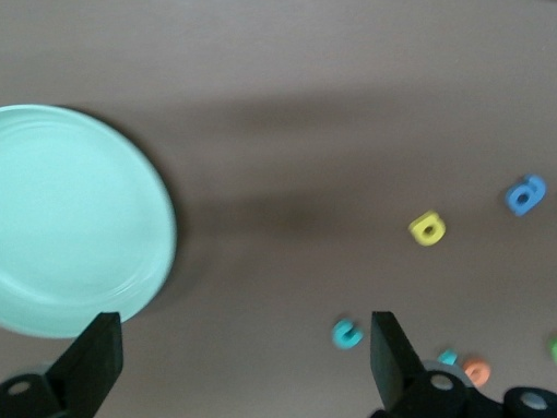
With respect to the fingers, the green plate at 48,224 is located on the left.
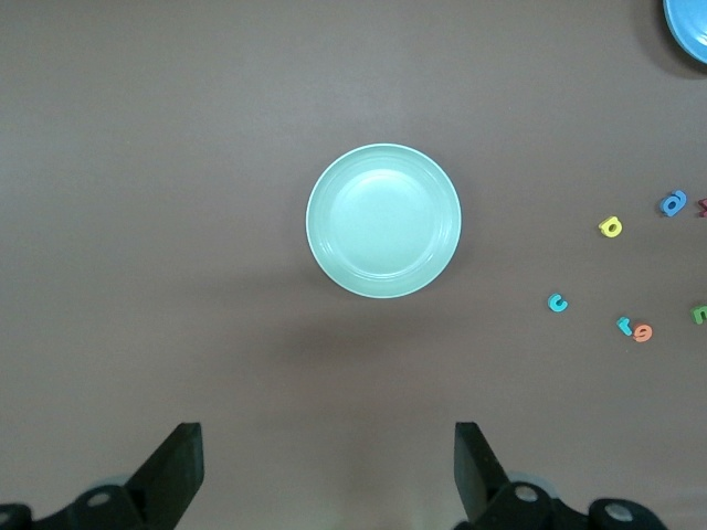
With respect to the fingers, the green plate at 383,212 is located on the right.
